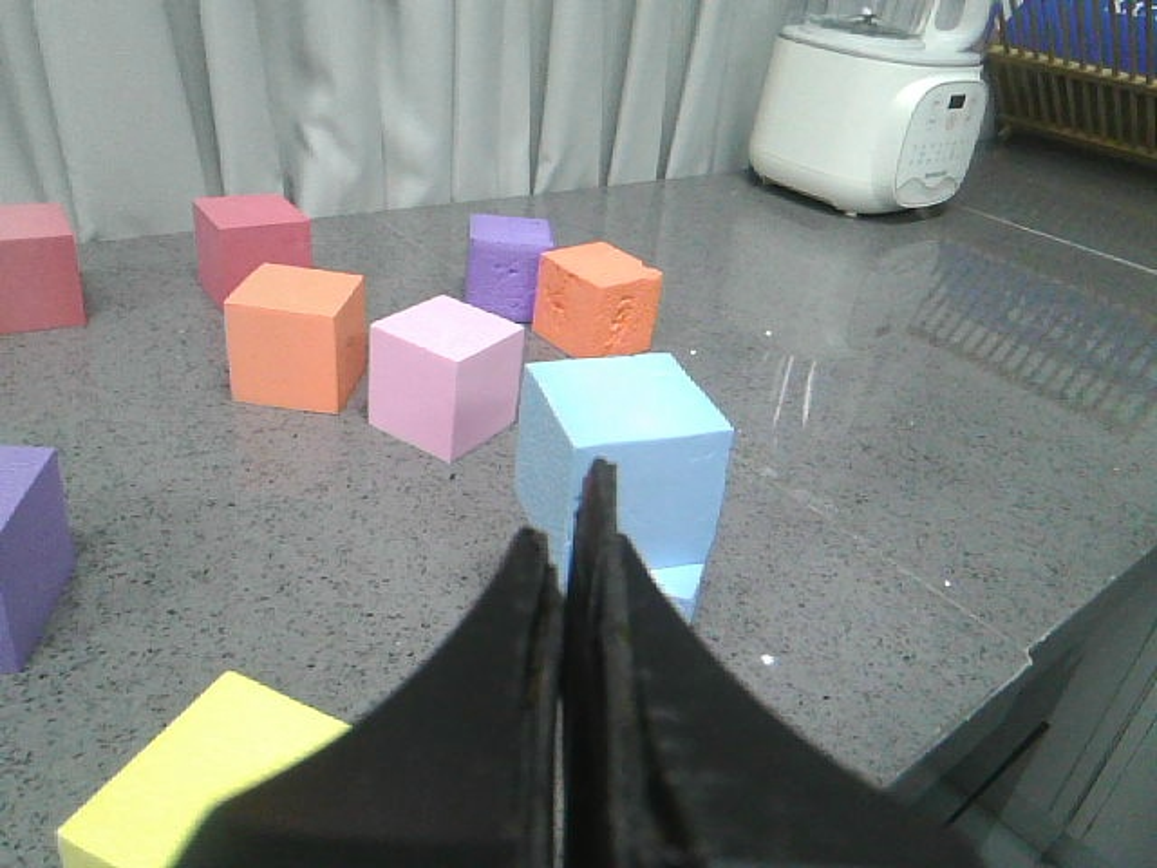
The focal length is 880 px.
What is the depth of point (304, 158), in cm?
76.4
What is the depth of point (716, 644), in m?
0.383
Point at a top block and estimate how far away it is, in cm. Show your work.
Position in the image: (243, 230)
Opposite edges: (198, 253), (310, 245)
Size in pixels = √((310 − 198)² + (253 − 245)²) = 112 px
True size ≈ 7.6 cm
Distance from the camera = focal length × true size ÷ size in pixels = 880 × 7.6 ÷ 112 = 59.7 cm
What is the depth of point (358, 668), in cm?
34.8
